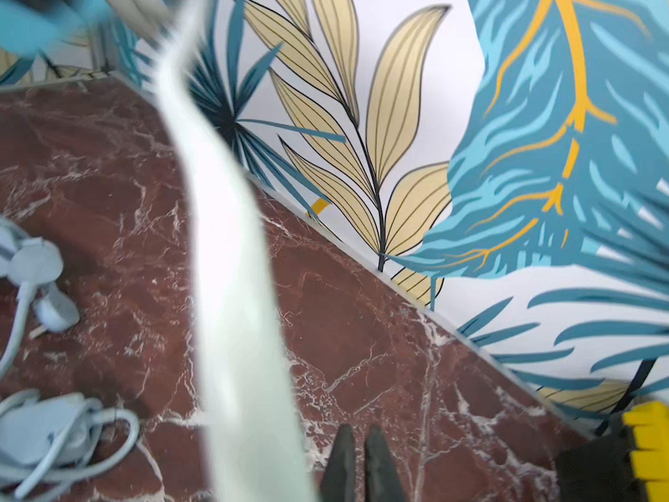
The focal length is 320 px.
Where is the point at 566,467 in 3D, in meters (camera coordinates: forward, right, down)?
(0.400, 0.310, 0.270)

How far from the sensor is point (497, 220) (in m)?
0.43

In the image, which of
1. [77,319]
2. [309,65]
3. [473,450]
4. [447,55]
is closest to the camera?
[77,319]

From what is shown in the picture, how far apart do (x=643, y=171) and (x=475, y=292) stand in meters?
0.25

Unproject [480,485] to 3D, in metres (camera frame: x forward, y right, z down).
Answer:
(0.374, 0.179, 0.266)

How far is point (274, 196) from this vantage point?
0.59 m

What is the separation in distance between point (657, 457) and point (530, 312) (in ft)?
0.66

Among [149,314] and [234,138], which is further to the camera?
[234,138]

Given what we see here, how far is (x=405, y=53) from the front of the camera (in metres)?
0.40

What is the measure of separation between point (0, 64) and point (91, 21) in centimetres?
68.3

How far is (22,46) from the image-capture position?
122mm

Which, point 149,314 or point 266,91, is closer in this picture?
point 149,314

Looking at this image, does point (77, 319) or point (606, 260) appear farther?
point (606, 260)

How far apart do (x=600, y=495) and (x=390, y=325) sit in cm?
29.9

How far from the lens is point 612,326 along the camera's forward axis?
410 mm

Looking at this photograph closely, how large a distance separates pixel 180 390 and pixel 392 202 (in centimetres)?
36.1

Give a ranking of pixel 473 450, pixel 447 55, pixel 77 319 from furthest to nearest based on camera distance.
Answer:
pixel 473 450 → pixel 447 55 → pixel 77 319

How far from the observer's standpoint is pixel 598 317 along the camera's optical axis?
0.41 metres

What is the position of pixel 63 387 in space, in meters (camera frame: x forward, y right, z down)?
(0.318, -0.252, 0.120)

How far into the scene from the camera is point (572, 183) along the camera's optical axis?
364 millimetres

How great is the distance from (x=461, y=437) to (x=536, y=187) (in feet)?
1.03

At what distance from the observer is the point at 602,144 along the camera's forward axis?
333 mm

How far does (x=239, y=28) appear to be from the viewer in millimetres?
502
